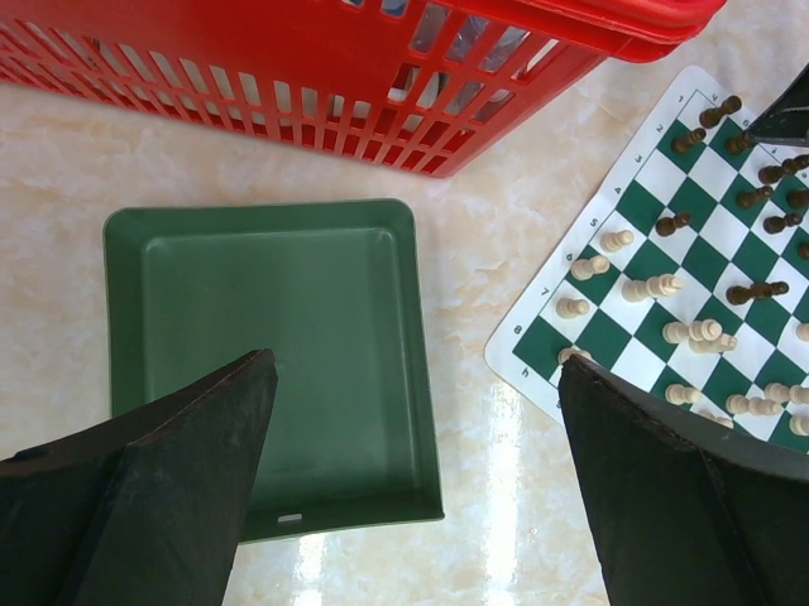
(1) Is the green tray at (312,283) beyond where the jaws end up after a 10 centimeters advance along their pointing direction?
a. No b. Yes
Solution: b.
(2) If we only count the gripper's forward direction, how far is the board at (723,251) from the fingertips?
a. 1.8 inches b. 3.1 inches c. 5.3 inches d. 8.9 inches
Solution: d.
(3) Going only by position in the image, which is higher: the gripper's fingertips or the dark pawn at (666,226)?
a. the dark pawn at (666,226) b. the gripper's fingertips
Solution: a.
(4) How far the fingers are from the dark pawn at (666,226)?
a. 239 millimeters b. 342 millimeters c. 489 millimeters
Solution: b.
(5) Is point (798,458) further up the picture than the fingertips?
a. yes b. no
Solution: b.
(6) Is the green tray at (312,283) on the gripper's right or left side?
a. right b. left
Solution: b.
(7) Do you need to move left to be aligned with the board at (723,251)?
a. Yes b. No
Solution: b.
